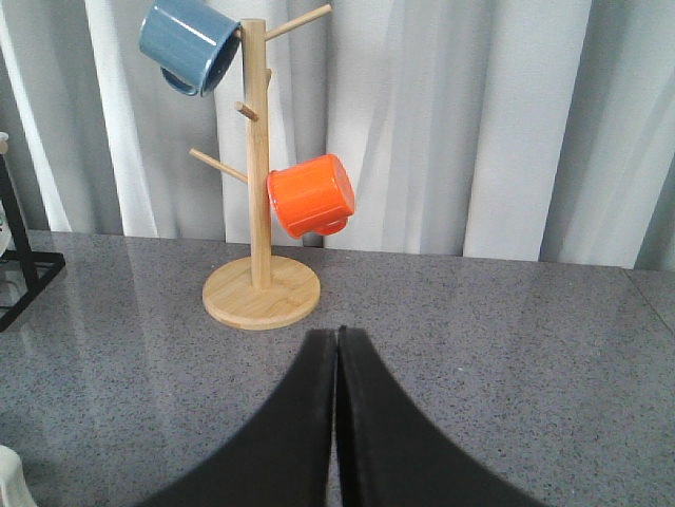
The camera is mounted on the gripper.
Could you estimate how far point <60, 339> is from the camera, in cm? 51.5 centimetres.
Taking point <285, 466> as the reference, how far behind it is point <552, 491> in depth, in cm? 32.5 centimetres.
Which of point <482, 262> and point <454, 412> is at the front, depth-wise? Point <454, 412>.
What's the distance from my viewpoint to point <481, 196>, in cm? 63.9 centimetres.
Depth reading at point <428, 249>, in cm? 69.6 centimetres.
Quick check: how far is point <482, 262> from point <60, 339>, in cm? 48.9 centimetres.
